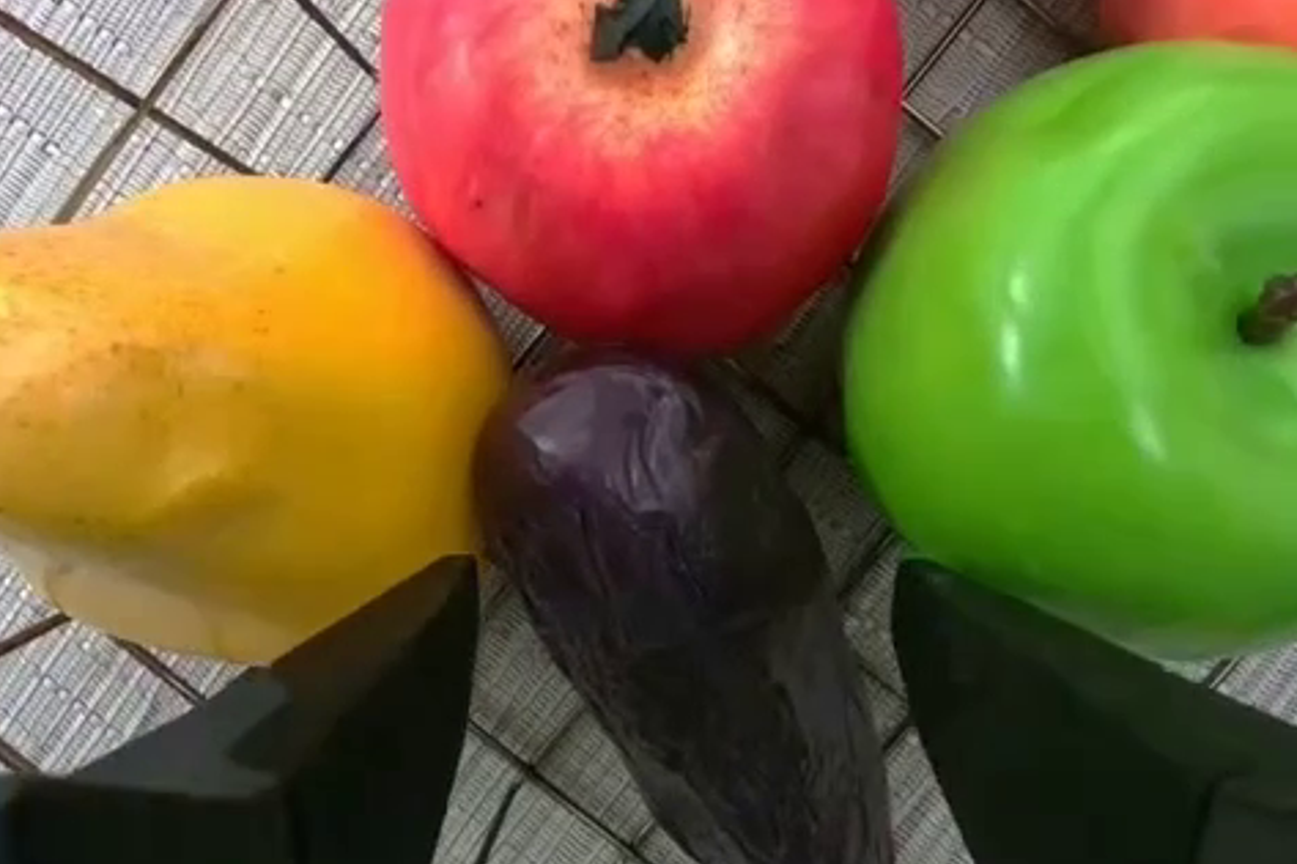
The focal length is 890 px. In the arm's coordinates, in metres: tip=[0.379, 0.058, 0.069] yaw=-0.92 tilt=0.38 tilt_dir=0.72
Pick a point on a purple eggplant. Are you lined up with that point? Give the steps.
Purple eggplant: pixel (681, 596)
Where the gripper would land: (690, 593)
Gap right in the image ~ -0.002 m
Gap up in the image ~ 0.000 m
Image right, in the arm's axes = (cos(yaw), sin(yaw)) = (cos(-0.92), sin(-0.92)) = (0.606, -0.796)
Image up, in the arm's axes = (-sin(yaw), cos(yaw)) = (0.796, 0.606)
Move = gap right * image right + gap up * image up = -0.002 * (0.606, -0.796) + 0.000 * (0.796, 0.606) = (-0.001, 0.002) m
Goal = tip + move = (0.379, 0.058) + (-0.001, 0.002) = (0.378, 0.060) m
Length of the move = sqrt((-0.001)**2 + 0.002**2) = 0.002 m
Lined up (within 0.02 m)? 0.002 < 0.02, so yes
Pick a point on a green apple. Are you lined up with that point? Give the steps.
Green apple: pixel (1150, 322)
Where the gripper would land: (690, 593)
Gap right in the image ~ 0.045 m
Gap up in the image ~ 0.030 m
Image right, in the arm's axes = (cos(yaw), sin(yaw)) = (cos(-0.92), sin(-0.92)) = (0.606, -0.796)
Image up, in the arm's axes = (-sin(yaw), cos(yaw)) = (0.796, 0.606)
Move = gap right * image right + gap up * image up = 0.045 * (0.606, -0.796) + 0.030 * (0.796, 0.606) = (0.051, -0.018) m
Goal = tip + move = (0.379, 0.058) + (0.051, -0.018) = (0.430, 0.040) m
Length of the move = sqrt(0.051**2 + (-0.018)**2) = 0.054 m
Lined up (within 0.02 m)? 0.054 >= 0.02, so no
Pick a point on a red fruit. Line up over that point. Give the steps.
Red fruit: pixel (643, 116)
Where the gripper would land: (690, 593)
Gap right in the image ~ -0.007 m
Gap up in the image ~ 0.054 m
Image right, in the arm's axes = (cos(yaw), sin(yaw)) = (cos(-0.92), sin(-0.92)) = (0.606, -0.796)
Image up, in the arm's axes = (-sin(yaw), cos(yaw)) = (0.796, 0.606)
Move = gap right * image right + gap up * image up = -0.007 * (0.606, -0.796) + 0.054 * (0.796, 0.606) = (0.039, 0.038) m
Goal = tip + move = (0.379, 0.058) + (0.039, 0.038) = (0.418, 0.096) m
Length of the move = sqrt(0.039**2 + 0.038**2) = 0.054 m
Lined up already (within 0.02 m)? 0.054 >= 0.02, so no
